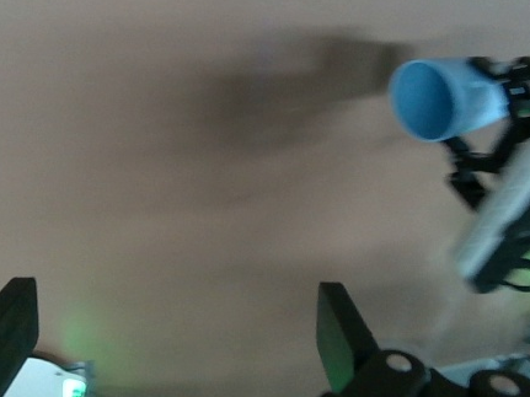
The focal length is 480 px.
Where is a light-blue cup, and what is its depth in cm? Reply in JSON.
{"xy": [443, 98], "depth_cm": 44.5}
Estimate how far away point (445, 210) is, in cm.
69.2
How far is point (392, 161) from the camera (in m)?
0.618
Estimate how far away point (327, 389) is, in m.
0.846
